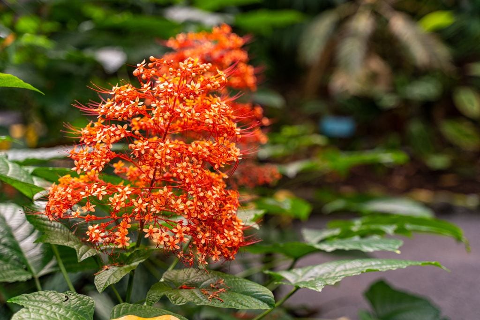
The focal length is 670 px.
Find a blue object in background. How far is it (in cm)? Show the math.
Pixel: (337, 126)
Edges: (319, 125), (355, 127)
Size in pixels = sqrt((355 - 319)**2 + (127 - 125)**2) = 36 px
Physical size ~ 15.6 cm
Depth = focal length * physical size / size in pixels = 670 * 15.6 / 36 = 290.3 cm
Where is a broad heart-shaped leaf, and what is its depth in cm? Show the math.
Pixel: (342, 270)
Edges: (269, 273), (439, 263)
Size in pixels = sqrt((439 - 269)**2 + (273 - 263)**2) = 170 px
Physical size ~ 19.8 cm
Depth = focal length * physical size / size in pixels = 670 * 19.8 / 170 = 78.0 cm
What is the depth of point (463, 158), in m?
3.137
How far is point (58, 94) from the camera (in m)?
1.278
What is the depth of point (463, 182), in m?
2.834
